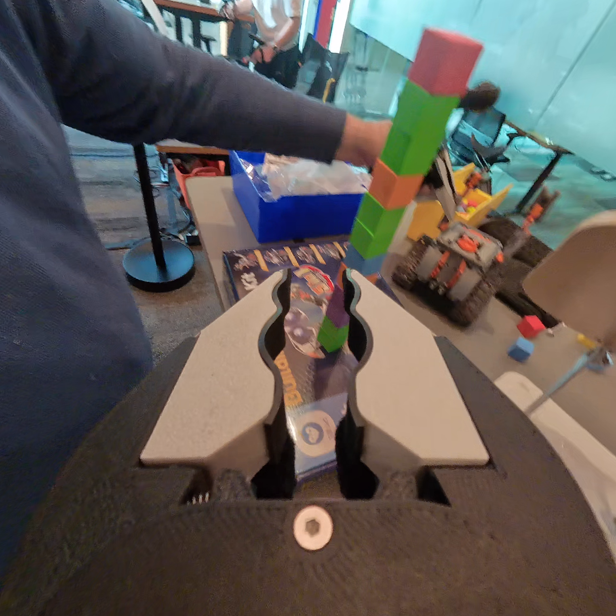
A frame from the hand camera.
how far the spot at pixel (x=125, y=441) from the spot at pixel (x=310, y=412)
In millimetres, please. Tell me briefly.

Approximately 284 mm.

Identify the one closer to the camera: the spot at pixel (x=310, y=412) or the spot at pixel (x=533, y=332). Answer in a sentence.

I'd say the spot at pixel (x=310, y=412).

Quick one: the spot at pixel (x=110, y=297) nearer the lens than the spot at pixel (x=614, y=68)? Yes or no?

Yes.

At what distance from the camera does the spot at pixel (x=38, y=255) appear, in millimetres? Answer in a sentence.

Its depth is about 237 mm.

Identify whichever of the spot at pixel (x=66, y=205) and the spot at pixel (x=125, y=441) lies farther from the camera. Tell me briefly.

Farther: the spot at pixel (x=66, y=205)

